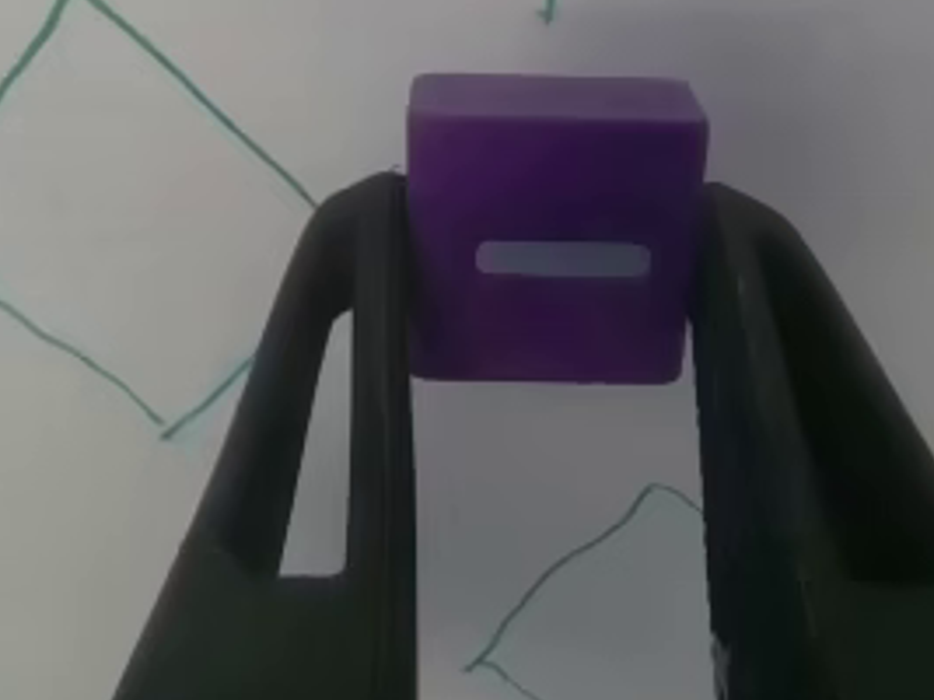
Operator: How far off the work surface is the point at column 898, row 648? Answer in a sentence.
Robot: Its height is 8.8 centimeters.
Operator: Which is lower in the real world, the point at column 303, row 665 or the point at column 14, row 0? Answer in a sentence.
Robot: It's the point at column 14, row 0.
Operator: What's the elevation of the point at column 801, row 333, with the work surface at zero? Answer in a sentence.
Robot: It's 5.4 centimeters up.
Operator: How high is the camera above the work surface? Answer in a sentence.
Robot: The camera is at 14.2 centimeters.
